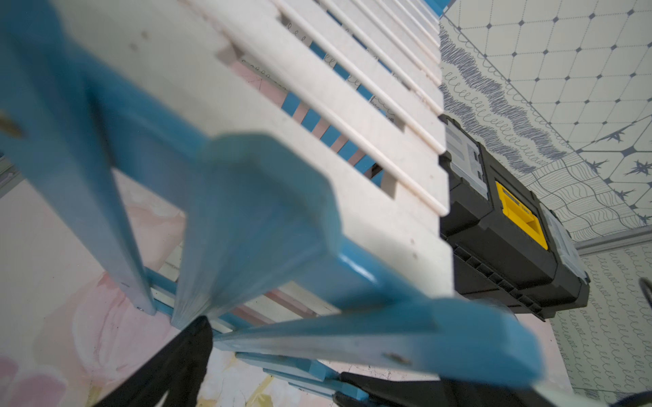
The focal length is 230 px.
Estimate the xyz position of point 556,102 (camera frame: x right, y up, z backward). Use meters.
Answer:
(0.443, 0.170, -0.431)

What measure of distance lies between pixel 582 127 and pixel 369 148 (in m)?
0.650

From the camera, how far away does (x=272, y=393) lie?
26.1 cm

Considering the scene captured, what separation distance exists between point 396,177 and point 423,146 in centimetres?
2.2

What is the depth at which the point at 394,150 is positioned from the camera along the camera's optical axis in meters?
0.072

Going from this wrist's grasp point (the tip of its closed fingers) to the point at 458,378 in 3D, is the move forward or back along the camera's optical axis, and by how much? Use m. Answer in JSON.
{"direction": "back", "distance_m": 0.044}

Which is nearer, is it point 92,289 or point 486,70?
point 92,289

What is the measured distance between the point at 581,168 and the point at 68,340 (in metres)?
0.900

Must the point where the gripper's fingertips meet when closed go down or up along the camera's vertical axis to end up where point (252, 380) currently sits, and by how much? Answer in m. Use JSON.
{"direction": "down", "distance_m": 0.141}

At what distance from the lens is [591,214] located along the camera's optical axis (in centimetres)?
62.0

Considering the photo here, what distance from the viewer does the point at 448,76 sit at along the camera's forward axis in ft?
1.428

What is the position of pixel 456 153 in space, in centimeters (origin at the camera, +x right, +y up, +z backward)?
(20.7, 6.4, -35.1)

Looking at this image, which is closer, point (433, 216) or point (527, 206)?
point (433, 216)

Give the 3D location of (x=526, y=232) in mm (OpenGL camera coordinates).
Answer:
(327, -51, -364)

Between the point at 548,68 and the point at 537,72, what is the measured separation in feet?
0.048

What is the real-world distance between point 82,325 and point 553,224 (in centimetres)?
72.4

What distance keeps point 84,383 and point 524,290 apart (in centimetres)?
60.2

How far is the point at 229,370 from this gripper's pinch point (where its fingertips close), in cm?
22.5

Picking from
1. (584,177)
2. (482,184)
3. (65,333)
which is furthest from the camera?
(584,177)

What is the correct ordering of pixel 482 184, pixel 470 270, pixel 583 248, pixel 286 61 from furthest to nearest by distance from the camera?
1. pixel 583 248
2. pixel 470 270
3. pixel 482 184
4. pixel 286 61

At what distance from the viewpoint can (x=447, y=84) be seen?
44.6 cm

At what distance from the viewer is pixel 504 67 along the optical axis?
1.331ft

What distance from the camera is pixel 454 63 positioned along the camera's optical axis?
0.418 meters

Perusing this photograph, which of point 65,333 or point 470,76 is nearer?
point 65,333

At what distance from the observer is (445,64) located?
42.2 cm

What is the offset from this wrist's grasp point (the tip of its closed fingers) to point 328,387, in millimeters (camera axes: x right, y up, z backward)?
(4, -69, -58)

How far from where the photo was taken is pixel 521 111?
1.493 feet
